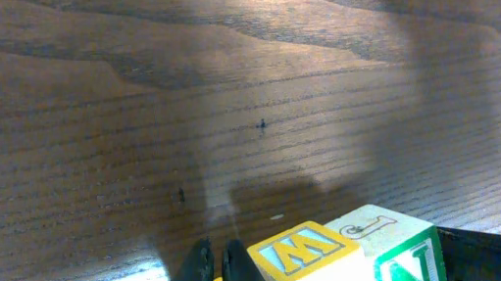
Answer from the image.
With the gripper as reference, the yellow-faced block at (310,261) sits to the right.
